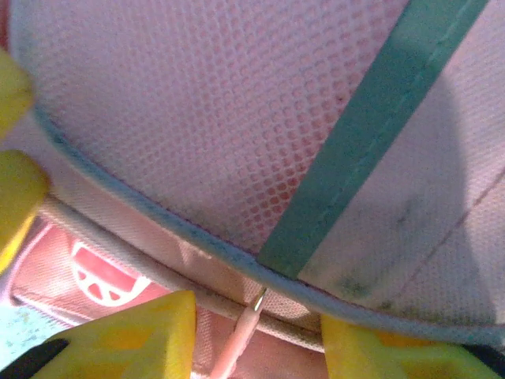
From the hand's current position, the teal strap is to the right.
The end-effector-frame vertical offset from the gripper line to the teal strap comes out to six centimetres up.
